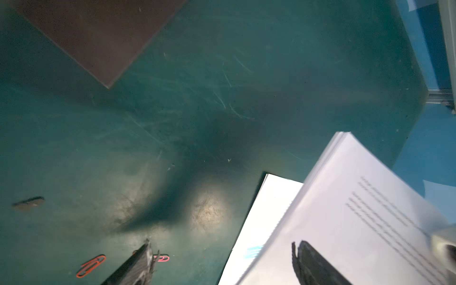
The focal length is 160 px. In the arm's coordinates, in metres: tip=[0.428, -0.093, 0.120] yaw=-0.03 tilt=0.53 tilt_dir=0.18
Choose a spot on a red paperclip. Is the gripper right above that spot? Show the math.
Red paperclip: at (97, 260)
Spot straight below the gripper: (178, 172)
Offset right in the image ≈ -0.093 m
Offset up in the image ≈ -0.076 m
Image right, in the arm's axes = (cos(yaw), sin(yaw)) = (cos(-0.03), sin(-0.03)) = (1.000, -0.030)
Image up, in the arm's axes = (-sin(yaw), cos(yaw)) = (0.030, 1.000)
Move = offset right × image right + offset up × image up = -0.093 × (1.000, -0.030) + (-0.076) × (0.030, 1.000) = (-0.095, -0.073) m
Target = tip + move = (0.428, -0.093) + (-0.095, -0.073) = (0.333, -0.166) m
Length of the move = √((-0.095)² + (-0.073)²) = 0.120 m
Lined up (within 0.02 m)? 0.120 ≥ 0.02, so no
